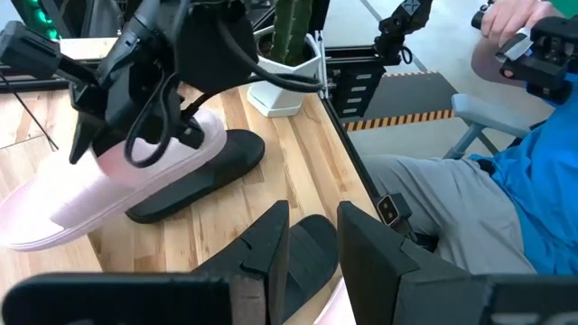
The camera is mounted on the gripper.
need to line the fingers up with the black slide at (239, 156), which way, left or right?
Left.
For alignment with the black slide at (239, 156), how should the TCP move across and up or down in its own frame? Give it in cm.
Left 10 cm / down 11 cm.
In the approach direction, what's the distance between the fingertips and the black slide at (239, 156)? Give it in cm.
39 cm.
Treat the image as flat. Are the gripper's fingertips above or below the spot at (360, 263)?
Above.
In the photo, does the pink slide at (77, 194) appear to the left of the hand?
Yes.
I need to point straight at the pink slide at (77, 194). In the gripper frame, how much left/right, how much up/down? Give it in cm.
Left 23 cm / down 8 cm.
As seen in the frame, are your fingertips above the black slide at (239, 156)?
No.
